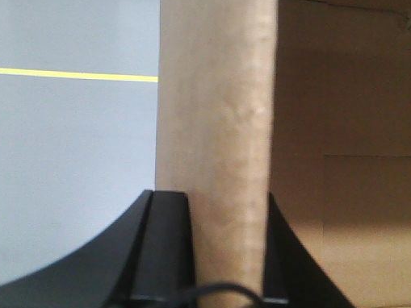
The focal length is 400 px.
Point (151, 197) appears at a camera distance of 109 mm.
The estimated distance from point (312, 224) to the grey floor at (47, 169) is 1197 mm.
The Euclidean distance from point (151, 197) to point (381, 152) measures 303 mm.
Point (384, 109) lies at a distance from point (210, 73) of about 304 mm.
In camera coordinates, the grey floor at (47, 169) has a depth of 1359 mm.
